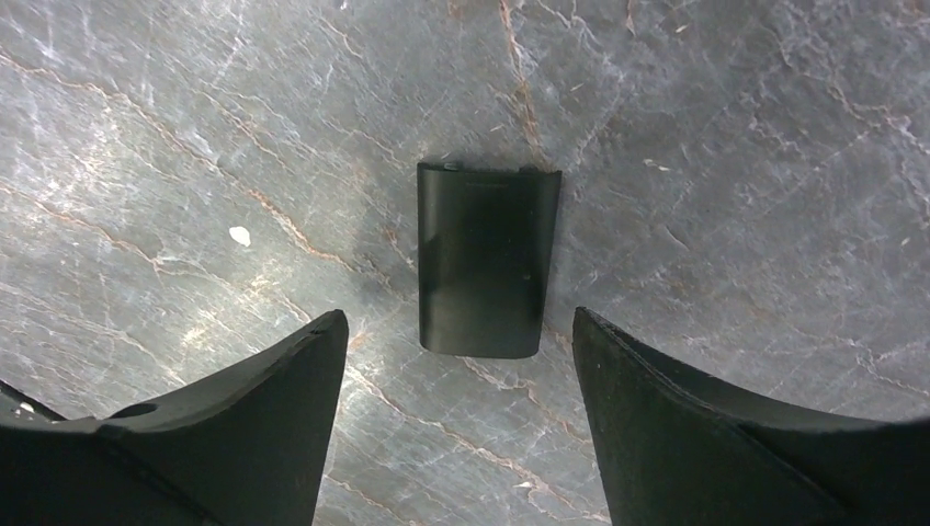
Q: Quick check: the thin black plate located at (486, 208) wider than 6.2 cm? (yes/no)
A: no
